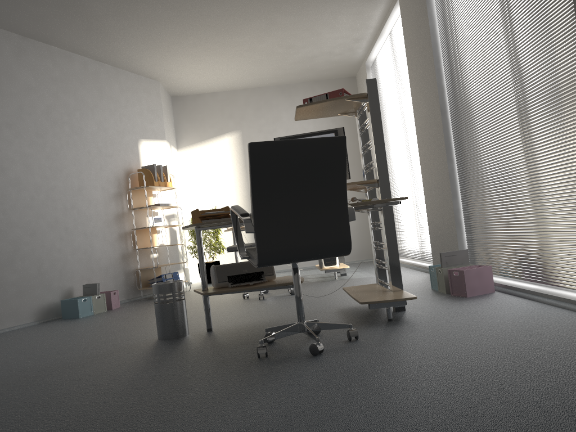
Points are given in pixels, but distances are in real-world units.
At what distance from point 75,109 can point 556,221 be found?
508cm

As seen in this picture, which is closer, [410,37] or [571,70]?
[571,70]

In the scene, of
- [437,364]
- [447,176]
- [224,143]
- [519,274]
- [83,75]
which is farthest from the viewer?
[224,143]

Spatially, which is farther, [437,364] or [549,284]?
[549,284]

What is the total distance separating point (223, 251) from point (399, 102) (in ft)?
10.9

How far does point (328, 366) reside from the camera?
2.19 meters

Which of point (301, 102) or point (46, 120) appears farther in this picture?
point (301, 102)

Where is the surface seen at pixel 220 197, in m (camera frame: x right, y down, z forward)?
(-1.08, -0.30, 7.96)

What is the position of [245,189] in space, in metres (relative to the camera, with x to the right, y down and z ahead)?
(-0.68, -0.43, 7.98)

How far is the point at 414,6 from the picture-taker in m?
4.81

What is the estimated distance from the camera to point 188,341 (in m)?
3.15

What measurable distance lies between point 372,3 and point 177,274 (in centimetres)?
400

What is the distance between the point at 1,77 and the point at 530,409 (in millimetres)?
5359

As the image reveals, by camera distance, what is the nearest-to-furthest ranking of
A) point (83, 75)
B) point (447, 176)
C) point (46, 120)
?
point (447, 176)
point (46, 120)
point (83, 75)

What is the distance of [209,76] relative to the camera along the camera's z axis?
725cm

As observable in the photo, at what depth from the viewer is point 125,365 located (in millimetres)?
2690

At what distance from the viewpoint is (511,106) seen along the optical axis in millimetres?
3300

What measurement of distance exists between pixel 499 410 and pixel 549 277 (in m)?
1.87

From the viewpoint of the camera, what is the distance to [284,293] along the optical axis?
5013mm

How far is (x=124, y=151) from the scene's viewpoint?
638 cm

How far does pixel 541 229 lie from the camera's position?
311 centimetres

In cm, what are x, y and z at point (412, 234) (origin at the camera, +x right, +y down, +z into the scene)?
(151, 23, 608)

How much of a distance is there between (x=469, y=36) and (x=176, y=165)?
509 centimetres
